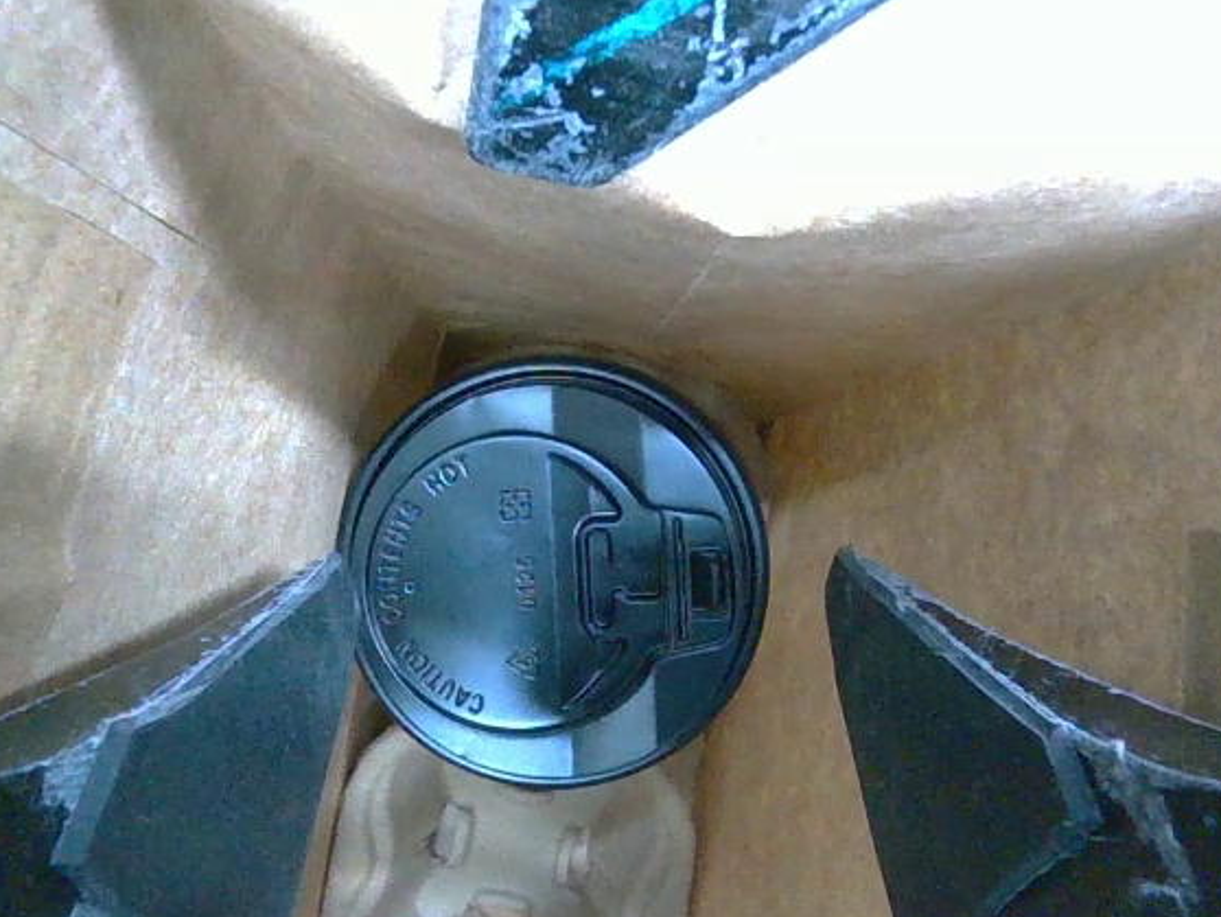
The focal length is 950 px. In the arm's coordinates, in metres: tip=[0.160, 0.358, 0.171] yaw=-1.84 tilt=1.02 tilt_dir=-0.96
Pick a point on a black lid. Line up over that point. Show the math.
Black lid: pixel (548, 524)
Where the gripper would land: (441, 537)
Offset right in the picture: about 0.016 m
Offset up in the picture: about 0.002 m
Picture right, in the arm's axes = (cos(yaw), sin(yaw)) = (cos(-1.84), sin(-1.84)) = (-0.266, -0.964)
Picture up, in the arm's axes = (-sin(yaw), cos(yaw)) = (0.964, -0.266)
Move = offset right * picture right + offset up * picture up = 0.016 * (-0.266, -0.964) + 0.002 * (0.964, -0.266) = (-0.002, -0.016) m
New position = tip + move = (0.160, 0.358) + (-0.002, -0.016) = (0.158, 0.342) m
Length of the move = sqrt((-0.002)^2 + (-0.016)^2) = 0.016 m
Lined up before moving (within 0.02 m)? 0.016 < 0.02, so yes
